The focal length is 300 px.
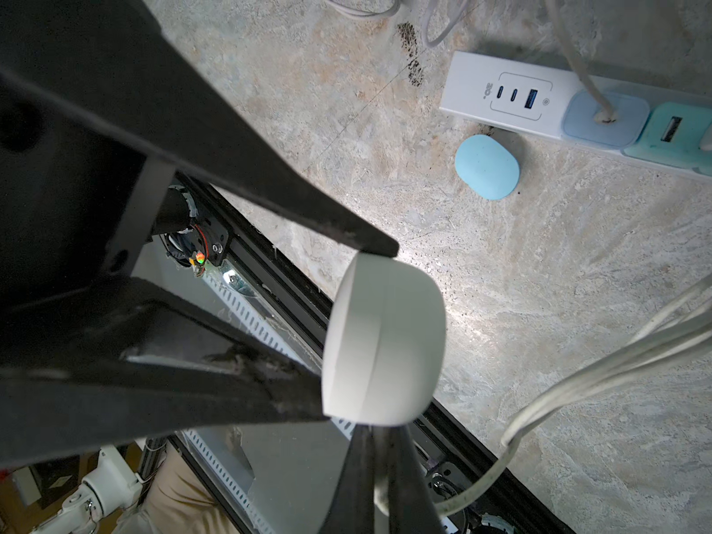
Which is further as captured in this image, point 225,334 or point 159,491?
point 159,491

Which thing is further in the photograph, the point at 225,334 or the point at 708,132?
the point at 708,132

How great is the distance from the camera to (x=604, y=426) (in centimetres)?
27.5

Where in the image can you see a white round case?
(384,341)

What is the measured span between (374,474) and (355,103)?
1.079 ft

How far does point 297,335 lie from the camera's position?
1.478ft

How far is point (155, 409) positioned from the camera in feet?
0.204

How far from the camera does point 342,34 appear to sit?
1.034 ft

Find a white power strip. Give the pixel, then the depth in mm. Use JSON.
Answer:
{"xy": [467, 92], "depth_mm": 242}

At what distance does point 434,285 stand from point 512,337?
10.63 inches

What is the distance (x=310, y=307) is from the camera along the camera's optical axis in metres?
0.425

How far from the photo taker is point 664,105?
0.518 feet

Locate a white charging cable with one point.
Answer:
[597, 380]

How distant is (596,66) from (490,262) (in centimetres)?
16.8

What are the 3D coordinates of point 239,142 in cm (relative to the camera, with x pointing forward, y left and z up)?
(6.0, 2.3, 2.3)

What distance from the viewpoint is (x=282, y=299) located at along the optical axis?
17.69 inches

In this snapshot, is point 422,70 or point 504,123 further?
point 422,70

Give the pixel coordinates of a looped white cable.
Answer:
[633,356]

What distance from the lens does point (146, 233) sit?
0.105 metres

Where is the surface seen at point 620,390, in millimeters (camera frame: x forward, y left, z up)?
(262, -245, -106)
